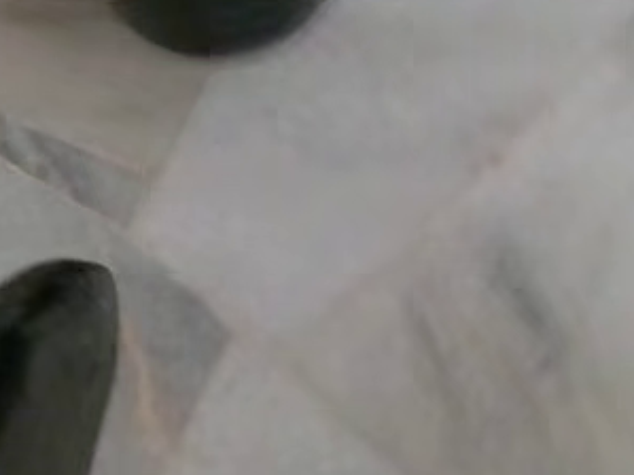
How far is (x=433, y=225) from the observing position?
723 millimetres

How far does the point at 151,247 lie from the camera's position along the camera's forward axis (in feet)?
2.444

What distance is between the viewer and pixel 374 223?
72.8cm

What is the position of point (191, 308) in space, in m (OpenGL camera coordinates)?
(-0.106, -0.058, -0.719)

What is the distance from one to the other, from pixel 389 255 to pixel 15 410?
65.5 centimetres

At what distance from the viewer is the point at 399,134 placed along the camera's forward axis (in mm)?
755

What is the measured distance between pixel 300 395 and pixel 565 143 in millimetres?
308

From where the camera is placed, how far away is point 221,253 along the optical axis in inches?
28.87

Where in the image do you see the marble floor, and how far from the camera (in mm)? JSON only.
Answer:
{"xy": [492, 155], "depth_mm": 739}

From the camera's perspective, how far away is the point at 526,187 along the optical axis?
2.387ft

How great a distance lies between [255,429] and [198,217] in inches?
7.52

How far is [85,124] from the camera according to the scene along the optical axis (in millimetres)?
799

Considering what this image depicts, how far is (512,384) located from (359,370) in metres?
0.119

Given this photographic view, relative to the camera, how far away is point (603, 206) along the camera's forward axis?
719 millimetres

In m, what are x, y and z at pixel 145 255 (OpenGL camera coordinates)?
(-0.150, -0.015, -0.742)
